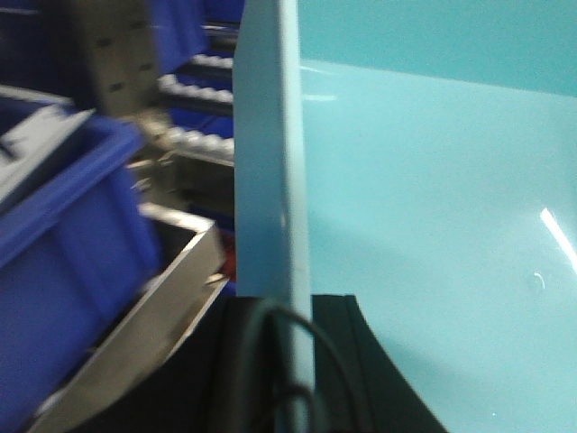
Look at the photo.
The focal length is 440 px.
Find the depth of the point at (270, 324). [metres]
About 0.098 metres

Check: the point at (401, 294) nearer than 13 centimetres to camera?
No

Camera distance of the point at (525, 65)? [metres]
About 0.248 metres

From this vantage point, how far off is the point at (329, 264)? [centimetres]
About 20.3 centimetres

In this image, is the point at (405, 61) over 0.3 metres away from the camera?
No

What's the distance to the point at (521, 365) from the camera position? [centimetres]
About 19.9 centimetres

